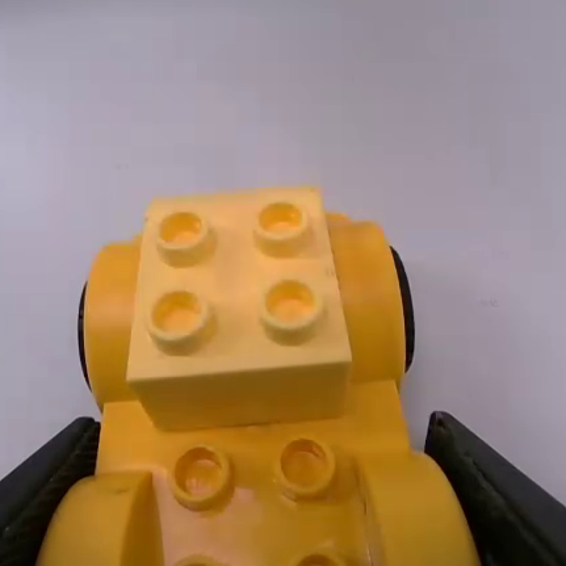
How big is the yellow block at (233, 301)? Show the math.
True size ≈ 3.8 cm
Opposite edges: (225, 194), (243, 423)
Apparent size = √((243 − 225)² + (423 − 194)²) = 230 px
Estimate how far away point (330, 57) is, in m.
0.185
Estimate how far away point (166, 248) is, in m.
0.079
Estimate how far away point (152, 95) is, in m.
0.181
